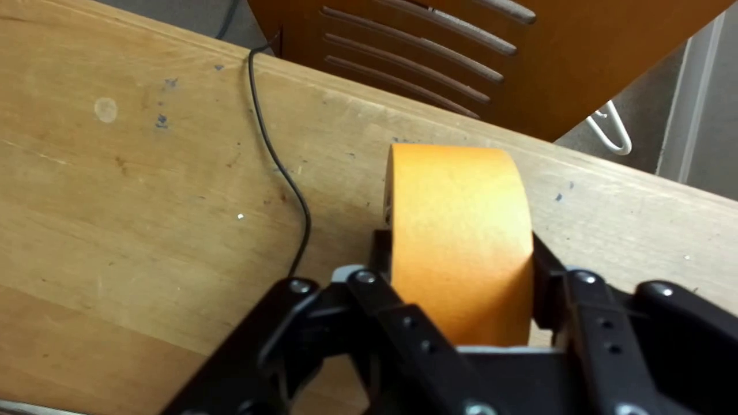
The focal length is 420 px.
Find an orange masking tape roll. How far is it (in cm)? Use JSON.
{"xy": [460, 225], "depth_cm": 14.8}
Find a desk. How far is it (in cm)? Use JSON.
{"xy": [173, 259], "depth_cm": 25.8}
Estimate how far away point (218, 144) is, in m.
0.266
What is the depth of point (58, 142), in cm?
26.5
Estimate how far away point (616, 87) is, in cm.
35.7
